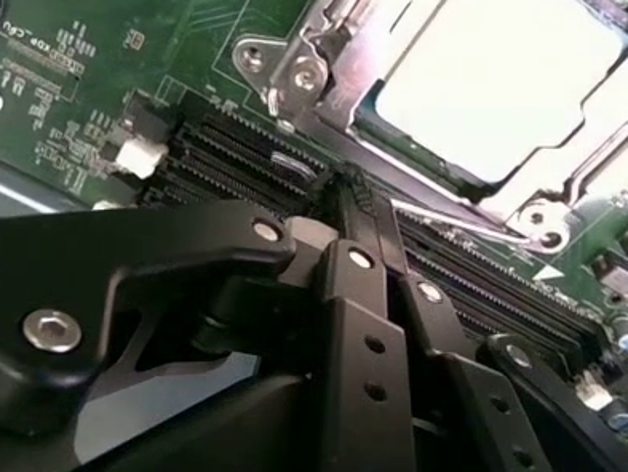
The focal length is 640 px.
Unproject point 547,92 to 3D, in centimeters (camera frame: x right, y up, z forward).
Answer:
(5.3, 3.2, 14.4)

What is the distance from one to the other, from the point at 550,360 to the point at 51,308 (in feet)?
0.537

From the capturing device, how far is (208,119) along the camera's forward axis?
155 mm

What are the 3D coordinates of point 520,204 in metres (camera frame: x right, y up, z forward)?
(0.053, 0.008, 0.163)

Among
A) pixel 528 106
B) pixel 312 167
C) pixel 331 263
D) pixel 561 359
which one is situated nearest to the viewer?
pixel 331 263

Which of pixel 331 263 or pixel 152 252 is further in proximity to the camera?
pixel 331 263

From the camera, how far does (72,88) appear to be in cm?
15.8

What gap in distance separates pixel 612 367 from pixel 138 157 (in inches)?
5.69

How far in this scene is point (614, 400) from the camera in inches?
8.31

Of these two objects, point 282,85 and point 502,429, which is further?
point 282,85

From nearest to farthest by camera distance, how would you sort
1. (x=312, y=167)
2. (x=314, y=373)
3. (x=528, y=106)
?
(x=314, y=373)
(x=528, y=106)
(x=312, y=167)

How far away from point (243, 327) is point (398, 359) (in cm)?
3.1

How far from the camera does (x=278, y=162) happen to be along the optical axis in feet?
0.540

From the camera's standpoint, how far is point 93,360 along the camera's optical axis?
73mm

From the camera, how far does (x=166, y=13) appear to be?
146 mm

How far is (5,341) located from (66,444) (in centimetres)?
1.5

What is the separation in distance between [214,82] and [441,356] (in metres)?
0.088

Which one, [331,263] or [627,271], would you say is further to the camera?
[627,271]

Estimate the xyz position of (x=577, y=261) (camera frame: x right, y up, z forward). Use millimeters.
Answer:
(75, -7, 181)

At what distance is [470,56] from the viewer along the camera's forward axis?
0.456 feet

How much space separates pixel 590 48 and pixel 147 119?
0.098 m

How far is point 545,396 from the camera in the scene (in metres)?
0.112

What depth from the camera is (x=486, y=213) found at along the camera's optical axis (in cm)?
16.6
